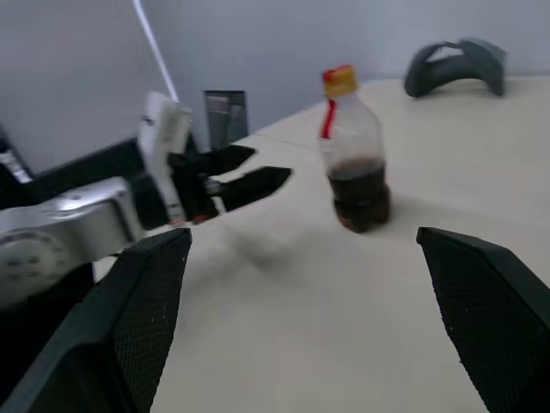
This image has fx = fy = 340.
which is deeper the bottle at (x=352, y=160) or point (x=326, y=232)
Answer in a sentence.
I think point (x=326, y=232).
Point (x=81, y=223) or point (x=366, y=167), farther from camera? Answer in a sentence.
That would be point (x=366, y=167).
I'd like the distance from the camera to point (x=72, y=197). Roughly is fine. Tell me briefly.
About 11 inches from the camera.
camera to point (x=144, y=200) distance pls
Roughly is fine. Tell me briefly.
Looks like 11 inches.
